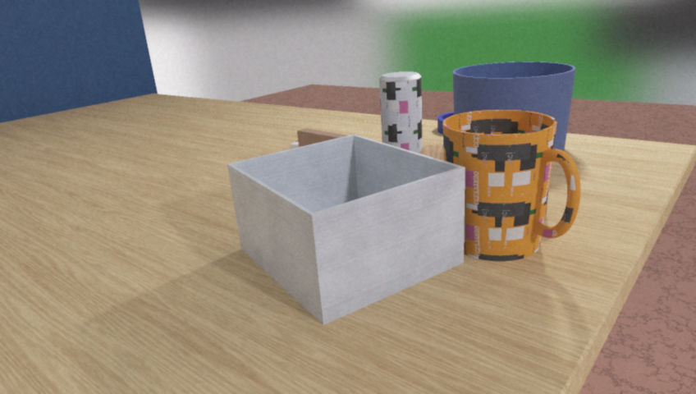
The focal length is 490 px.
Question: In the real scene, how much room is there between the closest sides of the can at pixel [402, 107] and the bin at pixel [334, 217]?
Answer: approximately 0.10 metres

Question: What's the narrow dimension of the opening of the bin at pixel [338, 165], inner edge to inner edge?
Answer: approximately 0.14 metres

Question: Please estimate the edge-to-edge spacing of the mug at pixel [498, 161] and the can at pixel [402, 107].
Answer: approximately 0.14 metres

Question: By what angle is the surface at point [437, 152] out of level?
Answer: approximately 0 degrees

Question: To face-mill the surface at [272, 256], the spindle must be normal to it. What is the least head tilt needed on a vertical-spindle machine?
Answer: approximately 90 degrees

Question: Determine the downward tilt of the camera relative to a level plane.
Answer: approximately 21 degrees

